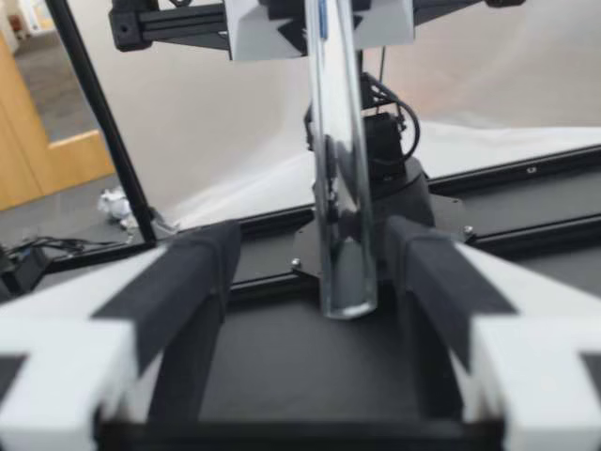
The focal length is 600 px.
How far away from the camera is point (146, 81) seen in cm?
79.5

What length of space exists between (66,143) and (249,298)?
120.40 inches

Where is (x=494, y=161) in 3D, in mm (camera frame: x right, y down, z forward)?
(292, -109, 890)

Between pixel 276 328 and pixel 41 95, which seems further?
pixel 41 95

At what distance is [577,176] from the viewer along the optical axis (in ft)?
2.552

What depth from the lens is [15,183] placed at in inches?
132.10

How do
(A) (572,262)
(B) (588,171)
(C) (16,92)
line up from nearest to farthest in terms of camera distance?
(A) (572,262) → (B) (588,171) → (C) (16,92)

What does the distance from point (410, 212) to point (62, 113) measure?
184.79 inches

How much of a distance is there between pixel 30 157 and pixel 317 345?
3.198 meters

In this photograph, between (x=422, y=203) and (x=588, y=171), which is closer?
(x=422, y=203)

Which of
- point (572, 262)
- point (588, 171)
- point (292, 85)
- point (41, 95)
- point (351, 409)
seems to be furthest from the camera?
point (41, 95)

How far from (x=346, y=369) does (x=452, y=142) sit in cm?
56.2

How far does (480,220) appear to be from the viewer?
0.732m

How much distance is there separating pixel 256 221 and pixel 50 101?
4.459 m

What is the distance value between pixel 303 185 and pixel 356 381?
44.5 cm

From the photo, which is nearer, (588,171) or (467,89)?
(588,171)

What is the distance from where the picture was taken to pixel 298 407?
507 mm

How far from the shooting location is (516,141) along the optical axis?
3.057 feet

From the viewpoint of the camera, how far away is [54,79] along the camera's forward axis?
4.776 meters

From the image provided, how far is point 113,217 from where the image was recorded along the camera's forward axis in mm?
2872

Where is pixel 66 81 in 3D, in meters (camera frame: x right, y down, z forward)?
(-1.872, -1.237, 4.832)

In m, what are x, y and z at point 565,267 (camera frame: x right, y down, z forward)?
(0.268, 0.033, 0.598)

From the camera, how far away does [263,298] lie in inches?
26.99
